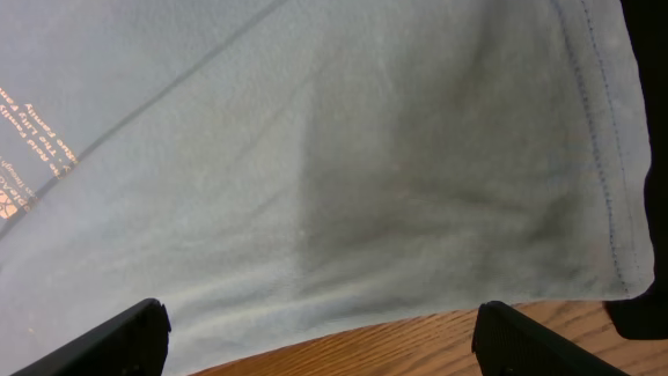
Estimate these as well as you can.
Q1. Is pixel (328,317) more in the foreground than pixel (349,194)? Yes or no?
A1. no

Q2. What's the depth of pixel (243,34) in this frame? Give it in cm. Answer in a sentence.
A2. It's 16.1 centimetres away.

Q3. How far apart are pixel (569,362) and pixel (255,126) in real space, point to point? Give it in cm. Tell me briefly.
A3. roughly 14.7 centimetres

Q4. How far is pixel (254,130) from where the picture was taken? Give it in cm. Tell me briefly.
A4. 17.6 centimetres, roughly.

